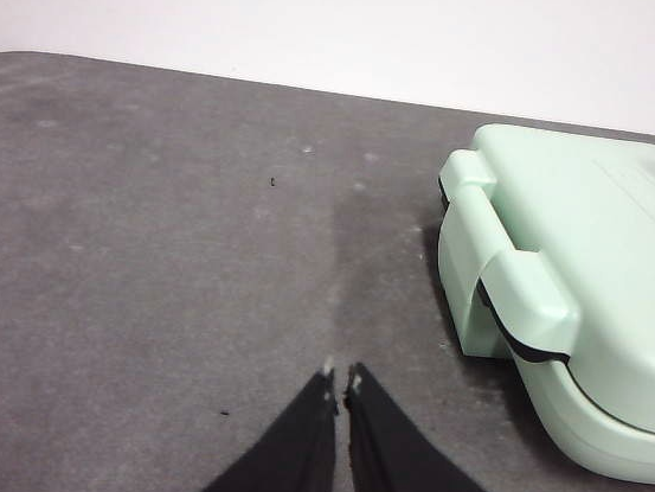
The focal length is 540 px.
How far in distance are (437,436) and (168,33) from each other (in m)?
0.584

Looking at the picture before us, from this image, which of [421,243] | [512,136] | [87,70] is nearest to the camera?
[512,136]

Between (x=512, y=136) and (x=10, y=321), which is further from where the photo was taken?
(x=512, y=136)

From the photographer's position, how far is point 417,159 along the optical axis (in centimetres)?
54.5

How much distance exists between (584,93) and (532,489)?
614mm

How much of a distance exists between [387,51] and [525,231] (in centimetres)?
46.1

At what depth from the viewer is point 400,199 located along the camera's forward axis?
0.464 meters

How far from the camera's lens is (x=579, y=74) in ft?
2.277

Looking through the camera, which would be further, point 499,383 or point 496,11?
point 496,11

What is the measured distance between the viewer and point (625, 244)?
0.845ft

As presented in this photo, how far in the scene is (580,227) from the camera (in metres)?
0.269

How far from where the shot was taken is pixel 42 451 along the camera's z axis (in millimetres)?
226

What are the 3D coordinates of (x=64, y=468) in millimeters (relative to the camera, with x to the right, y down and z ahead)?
(-107, 91, 222)

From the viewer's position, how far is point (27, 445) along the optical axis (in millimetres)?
228

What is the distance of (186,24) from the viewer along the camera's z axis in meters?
0.653

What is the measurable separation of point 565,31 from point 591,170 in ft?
1.367

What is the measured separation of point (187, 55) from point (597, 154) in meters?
0.503

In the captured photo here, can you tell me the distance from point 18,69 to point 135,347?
0.475 metres

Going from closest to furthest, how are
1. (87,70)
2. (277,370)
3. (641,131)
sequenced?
(277,370), (87,70), (641,131)

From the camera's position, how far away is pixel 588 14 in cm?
65.6

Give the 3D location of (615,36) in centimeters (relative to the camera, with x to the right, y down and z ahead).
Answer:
(36.0, -26.2, 66.9)

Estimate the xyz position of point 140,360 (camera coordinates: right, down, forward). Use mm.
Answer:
(-94, 58, 274)

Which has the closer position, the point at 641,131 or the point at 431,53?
the point at 431,53
